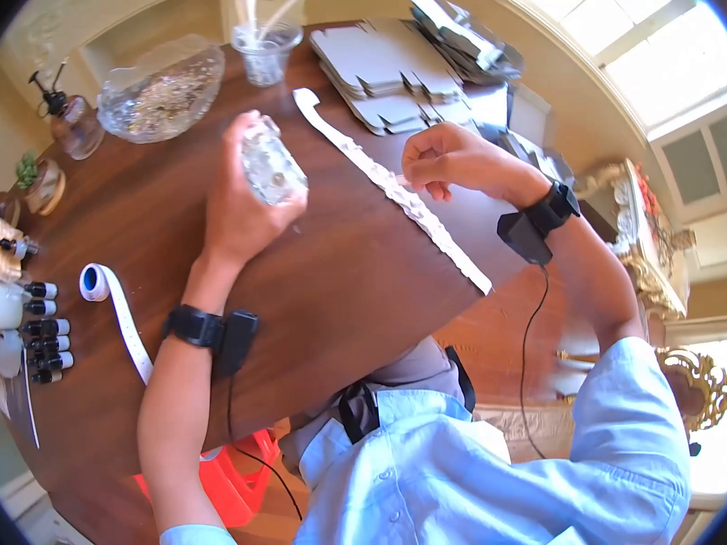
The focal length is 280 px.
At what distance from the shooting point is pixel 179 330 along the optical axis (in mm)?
230

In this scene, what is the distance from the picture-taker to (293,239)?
323 mm

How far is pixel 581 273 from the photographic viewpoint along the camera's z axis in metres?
0.250

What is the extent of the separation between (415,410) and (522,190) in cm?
35.4

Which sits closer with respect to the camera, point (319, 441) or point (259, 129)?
point (259, 129)

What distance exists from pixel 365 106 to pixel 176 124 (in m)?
0.268

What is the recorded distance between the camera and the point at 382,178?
361 mm

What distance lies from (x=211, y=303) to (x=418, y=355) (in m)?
0.341

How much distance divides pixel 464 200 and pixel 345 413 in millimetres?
999

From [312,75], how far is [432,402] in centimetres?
56.3

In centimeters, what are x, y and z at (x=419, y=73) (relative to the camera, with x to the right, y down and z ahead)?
(10.8, -38.2, 43.1)

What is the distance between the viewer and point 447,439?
11.89 inches

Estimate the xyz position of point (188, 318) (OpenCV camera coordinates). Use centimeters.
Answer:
(-17.1, 4.6, 23.3)

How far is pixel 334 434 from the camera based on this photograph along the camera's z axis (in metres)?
0.387

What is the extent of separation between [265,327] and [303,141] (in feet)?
0.804

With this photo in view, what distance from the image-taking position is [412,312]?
355 millimetres

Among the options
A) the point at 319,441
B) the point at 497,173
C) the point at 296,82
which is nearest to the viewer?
the point at 497,173

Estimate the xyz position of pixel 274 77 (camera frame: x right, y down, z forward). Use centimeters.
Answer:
(-13.2, -29.1, 32.7)

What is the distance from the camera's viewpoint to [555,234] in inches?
9.58

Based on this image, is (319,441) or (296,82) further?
(319,441)

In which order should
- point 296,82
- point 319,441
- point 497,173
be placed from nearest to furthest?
point 497,173 → point 296,82 → point 319,441

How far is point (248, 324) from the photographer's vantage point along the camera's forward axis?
0.866 feet
